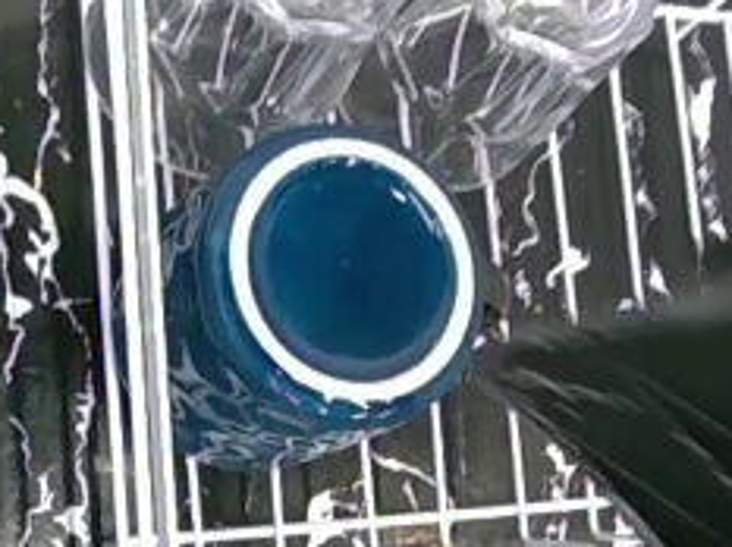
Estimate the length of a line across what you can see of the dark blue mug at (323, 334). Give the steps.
Physical size ≈ 8.4 cm
Edge pixels: (305, 129), (333, 448)
Size in pixels = √((333 - 305)² + (448 - 129)²) = 320 px
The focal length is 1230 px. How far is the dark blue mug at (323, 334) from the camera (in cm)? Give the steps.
Distance from the camera = focal length · physical size / size in pixels = 1230 · 8.4 / 320 = 32.3 cm
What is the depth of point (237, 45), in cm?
33.2
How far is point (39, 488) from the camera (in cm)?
38.5
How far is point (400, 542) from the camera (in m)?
0.436
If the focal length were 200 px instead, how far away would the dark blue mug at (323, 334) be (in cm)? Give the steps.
Distance from the camera = focal length · physical size / size in pixels = 200 · 8.4 / 320 = 5.2 cm
